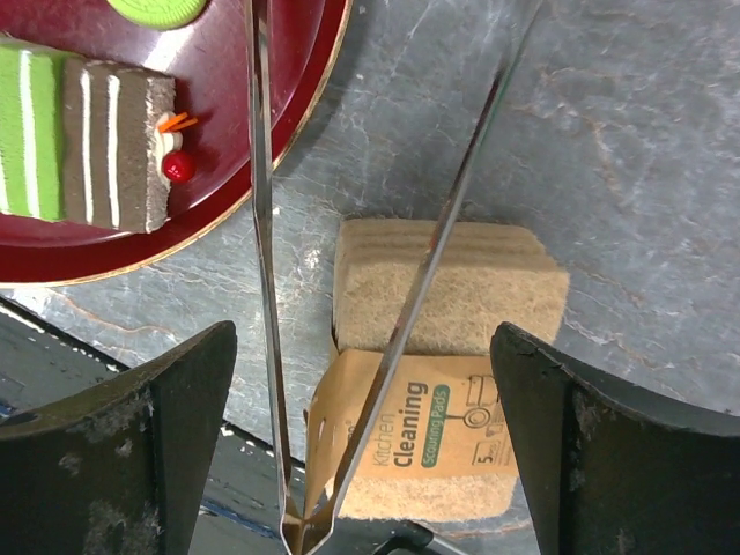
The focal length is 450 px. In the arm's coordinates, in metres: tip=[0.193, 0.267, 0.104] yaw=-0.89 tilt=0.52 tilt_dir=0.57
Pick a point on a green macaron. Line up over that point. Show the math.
Green macaron: pixel (155, 17)
Where the gripper would land: (355, 286)
Offset right in the picture ≈ -0.075 m
Offset up in the picture ≈ 0.102 m
Picture right, in the arm's axes = (cos(yaw), sin(yaw)) = (cos(-0.89), sin(-0.89)) = (0.629, -0.777)
Picture up, in the arm's axes = (-sin(yaw), cos(yaw)) = (0.777, 0.629)
Move = offset right × picture right + offset up × picture up = -0.075 × (0.629, -0.777) + 0.102 × (0.777, 0.629) = (0.032, 0.122) m
New position = tip + move = (0.193, 0.267) + (0.032, 0.122) = (0.225, 0.389) m
Length of the move = √(0.032² + 0.122²) = 0.126 m
Lined up to begin with (within 0.02 m)? 0.126 ≥ 0.02, so no
